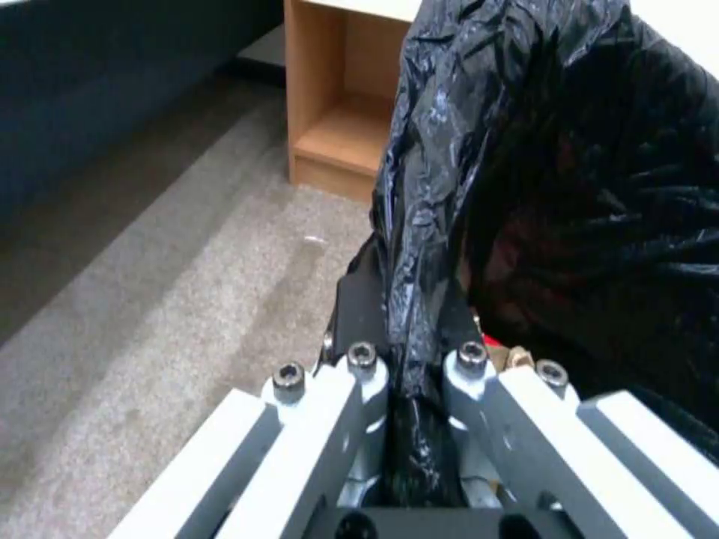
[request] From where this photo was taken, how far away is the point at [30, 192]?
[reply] 382mm.
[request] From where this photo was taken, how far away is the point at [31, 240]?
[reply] 637mm.
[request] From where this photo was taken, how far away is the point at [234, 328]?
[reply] 544mm.
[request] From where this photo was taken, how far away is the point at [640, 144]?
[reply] 184mm.
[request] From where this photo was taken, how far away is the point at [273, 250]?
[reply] 653mm.
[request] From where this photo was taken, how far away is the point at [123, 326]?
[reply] 537mm.
